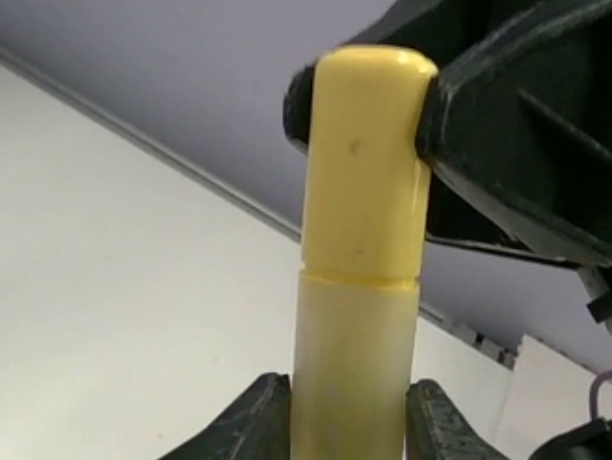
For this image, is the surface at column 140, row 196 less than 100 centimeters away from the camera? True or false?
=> True
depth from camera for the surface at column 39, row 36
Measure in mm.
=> About 847 millimeters.
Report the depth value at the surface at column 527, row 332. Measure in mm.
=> Maybe 767 millimeters.
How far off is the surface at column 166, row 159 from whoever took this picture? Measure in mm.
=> Its depth is about 793 millimeters.
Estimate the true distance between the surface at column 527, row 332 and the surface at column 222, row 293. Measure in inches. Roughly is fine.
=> ~13 inches
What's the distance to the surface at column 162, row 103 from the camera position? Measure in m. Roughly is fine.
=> 0.82 meters.
